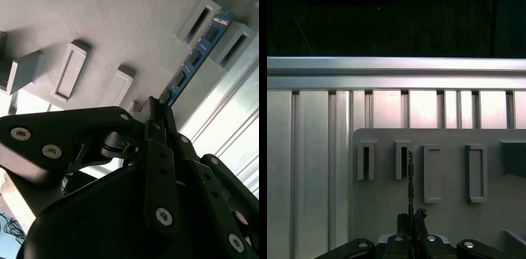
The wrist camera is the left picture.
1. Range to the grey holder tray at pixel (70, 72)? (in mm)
204 millimetres.
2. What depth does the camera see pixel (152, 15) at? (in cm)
17.9 centimetres.
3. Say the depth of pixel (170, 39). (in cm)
18.8 centimetres.
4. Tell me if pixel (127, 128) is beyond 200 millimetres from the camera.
No.
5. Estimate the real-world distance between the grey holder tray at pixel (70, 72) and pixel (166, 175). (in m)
0.156 metres.
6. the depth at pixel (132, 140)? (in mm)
112 millimetres.
